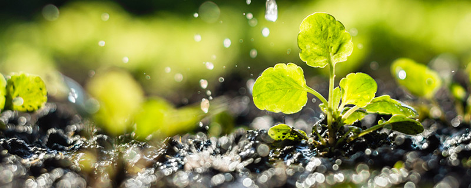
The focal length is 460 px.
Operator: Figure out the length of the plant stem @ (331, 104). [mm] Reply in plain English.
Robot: 33 mm.
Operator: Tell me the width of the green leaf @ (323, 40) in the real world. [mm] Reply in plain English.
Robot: Best guess: 21 mm.
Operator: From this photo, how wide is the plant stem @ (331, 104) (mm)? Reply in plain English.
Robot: Just about 2 mm.
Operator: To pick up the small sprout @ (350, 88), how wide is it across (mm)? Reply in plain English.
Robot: 58 mm or so.
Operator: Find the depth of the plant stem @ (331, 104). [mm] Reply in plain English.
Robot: Maybe 171 mm.
